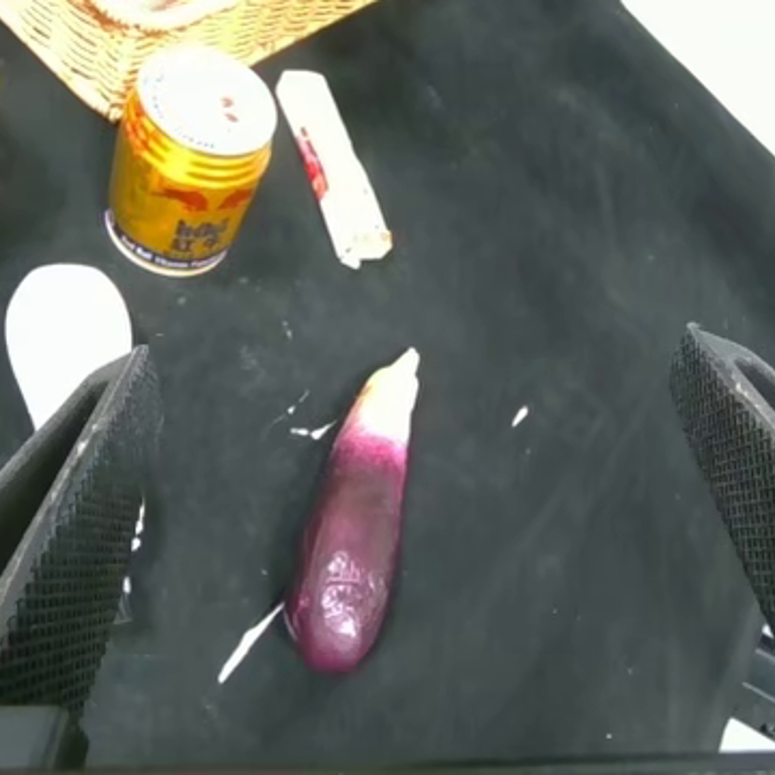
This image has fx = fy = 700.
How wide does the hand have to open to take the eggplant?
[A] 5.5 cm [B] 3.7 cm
[B] 3.7 cm

